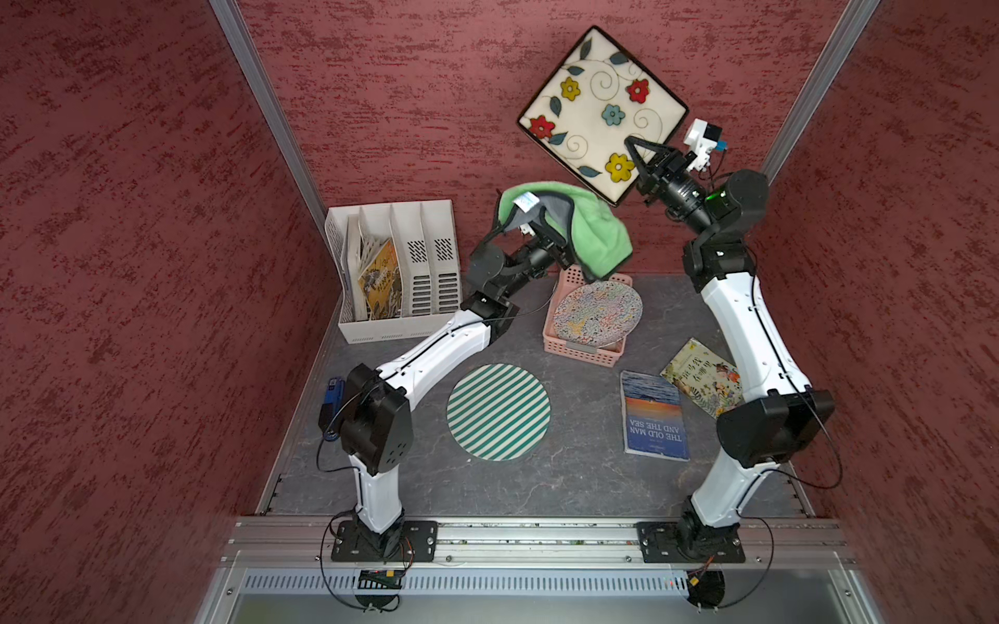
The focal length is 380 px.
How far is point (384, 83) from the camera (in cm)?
82.4
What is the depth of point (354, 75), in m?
0.811
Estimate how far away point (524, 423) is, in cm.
91.2
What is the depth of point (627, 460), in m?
0.863
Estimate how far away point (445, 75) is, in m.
0.805
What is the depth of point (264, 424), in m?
0.851
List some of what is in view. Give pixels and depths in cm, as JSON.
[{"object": "green white striped round plate", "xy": [496, 412], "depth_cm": 92.8}, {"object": "yellow illustrated book", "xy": [382, 281], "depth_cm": 100.4}, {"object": "blue old man sea book", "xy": [652, 404], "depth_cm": 93.4}, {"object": "aluminium base rail", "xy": [463, 546], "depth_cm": 76.2}, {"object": "colourful speckled round plate", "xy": [594, 313], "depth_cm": 107.4}, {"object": "white booklet in organiser", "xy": [353, 250], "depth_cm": 95.2}]
